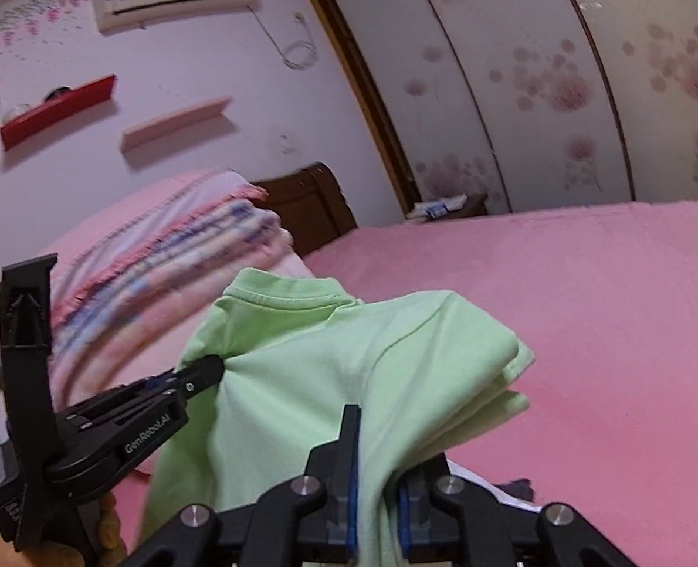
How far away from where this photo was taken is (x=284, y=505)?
66 mm

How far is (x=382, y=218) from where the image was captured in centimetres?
205.5

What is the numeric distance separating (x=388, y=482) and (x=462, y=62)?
6.346 ft

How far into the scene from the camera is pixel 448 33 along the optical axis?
1458mm

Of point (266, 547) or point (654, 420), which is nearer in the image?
point (266, 547)

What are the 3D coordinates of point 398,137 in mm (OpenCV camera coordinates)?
(281, -878, 2013)

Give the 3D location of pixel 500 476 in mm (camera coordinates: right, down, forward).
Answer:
(170, 216, 337)

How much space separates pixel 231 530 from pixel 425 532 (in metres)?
0.042

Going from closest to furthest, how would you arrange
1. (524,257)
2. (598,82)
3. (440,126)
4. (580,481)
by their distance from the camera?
(580,481) < (524,257) < (598,82) < (440,126)

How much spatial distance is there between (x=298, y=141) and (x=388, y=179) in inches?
26.07

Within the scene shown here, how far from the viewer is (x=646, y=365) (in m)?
0.356

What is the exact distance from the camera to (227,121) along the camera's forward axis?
1.421 m

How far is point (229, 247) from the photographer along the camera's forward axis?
71.2cm

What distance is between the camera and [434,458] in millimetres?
84

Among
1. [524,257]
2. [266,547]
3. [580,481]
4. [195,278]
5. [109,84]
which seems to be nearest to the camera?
[266,547]

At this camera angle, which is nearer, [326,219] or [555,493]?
[555,493]

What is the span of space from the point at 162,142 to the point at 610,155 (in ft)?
6.336

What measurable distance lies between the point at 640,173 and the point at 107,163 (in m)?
2.225

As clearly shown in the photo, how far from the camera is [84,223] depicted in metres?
0.700

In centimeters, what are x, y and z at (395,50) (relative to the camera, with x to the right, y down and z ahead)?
(22.7, -131.6, 170.1)

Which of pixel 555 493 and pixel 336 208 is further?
pixel 336 208

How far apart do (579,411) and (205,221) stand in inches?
28.69

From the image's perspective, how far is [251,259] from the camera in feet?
2.480
